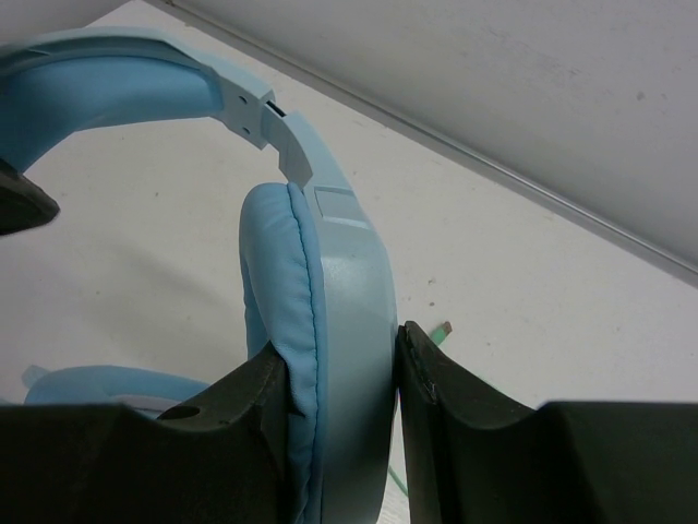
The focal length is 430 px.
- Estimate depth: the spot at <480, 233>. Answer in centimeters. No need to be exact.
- About 51 centimeters.
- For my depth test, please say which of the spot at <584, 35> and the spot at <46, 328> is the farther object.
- The spot at <584, 35>.
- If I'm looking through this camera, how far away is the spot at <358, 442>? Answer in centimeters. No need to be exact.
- About 11 centimeters.
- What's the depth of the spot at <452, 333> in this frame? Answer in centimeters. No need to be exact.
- About 44 centimeters.
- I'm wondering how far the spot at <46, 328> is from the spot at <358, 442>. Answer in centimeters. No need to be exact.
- About 37 centimeters.
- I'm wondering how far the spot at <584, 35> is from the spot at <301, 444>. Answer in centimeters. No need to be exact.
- About 52 centimeters.
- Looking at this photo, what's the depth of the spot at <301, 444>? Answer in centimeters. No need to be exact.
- About 11 centimeters.
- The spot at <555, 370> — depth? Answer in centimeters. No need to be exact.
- About 44 centimeters.
